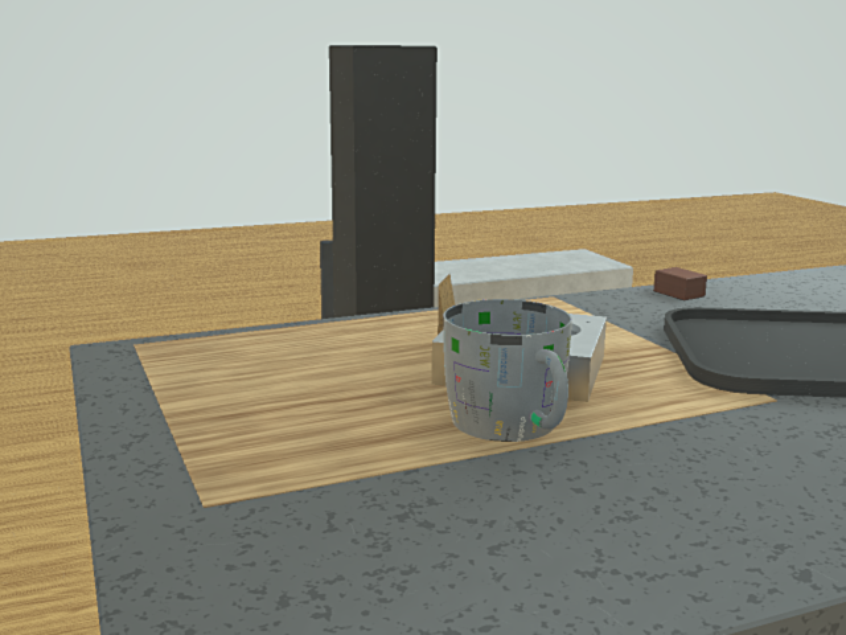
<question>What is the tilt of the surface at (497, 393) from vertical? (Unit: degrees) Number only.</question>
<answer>5</answer>
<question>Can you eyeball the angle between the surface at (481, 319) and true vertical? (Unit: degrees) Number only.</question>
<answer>1</answer>
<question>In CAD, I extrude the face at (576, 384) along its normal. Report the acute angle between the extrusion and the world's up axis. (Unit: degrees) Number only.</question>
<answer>90</answer>
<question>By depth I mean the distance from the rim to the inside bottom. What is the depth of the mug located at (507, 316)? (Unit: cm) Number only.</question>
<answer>8.4</answer>
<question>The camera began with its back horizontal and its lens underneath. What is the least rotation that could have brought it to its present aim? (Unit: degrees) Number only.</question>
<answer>74</answer>
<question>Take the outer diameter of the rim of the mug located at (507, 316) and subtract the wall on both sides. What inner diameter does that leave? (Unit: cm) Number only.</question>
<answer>9.6</answer>
